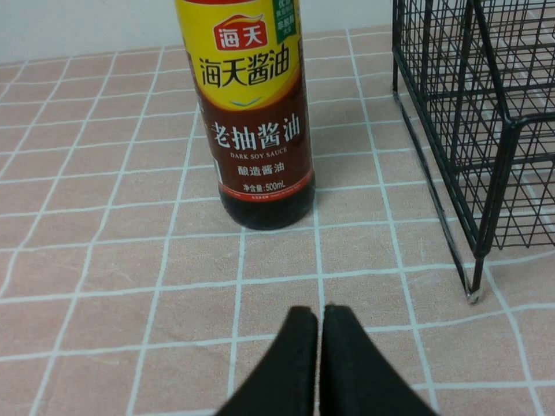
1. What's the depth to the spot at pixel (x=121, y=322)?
30 centimeters
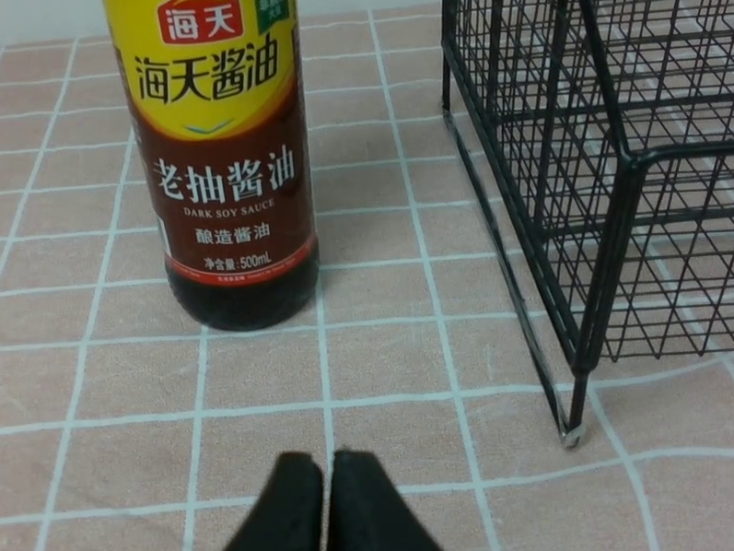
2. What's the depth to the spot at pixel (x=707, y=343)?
32 centimeters
